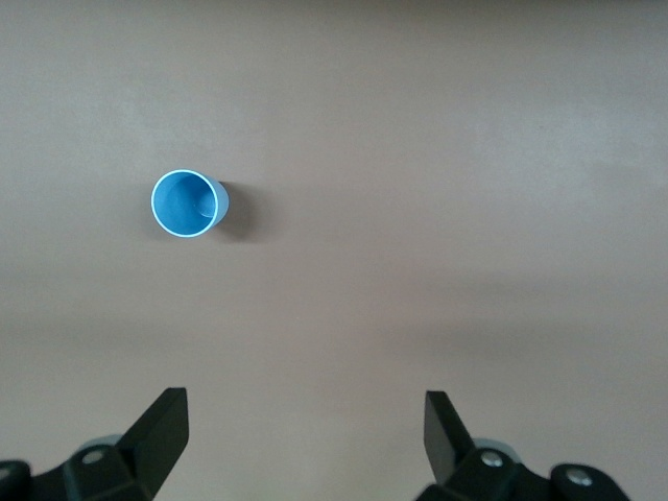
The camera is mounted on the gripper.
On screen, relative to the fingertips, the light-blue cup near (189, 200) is higher.
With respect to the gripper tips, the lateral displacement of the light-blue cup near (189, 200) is 0.186 metres to the left.
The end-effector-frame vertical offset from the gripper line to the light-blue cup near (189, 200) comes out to 0.084 metres up.
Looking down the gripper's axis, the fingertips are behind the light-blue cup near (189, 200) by 0.401 metres.
